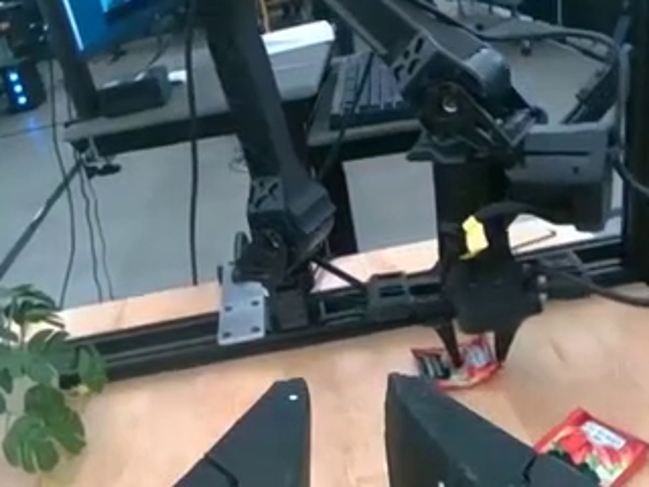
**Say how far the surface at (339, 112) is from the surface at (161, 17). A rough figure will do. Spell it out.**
eighteen inches

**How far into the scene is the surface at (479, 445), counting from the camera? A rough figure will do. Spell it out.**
three inches

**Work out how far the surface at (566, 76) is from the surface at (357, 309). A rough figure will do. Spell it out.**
one hundred thirty-nine inches

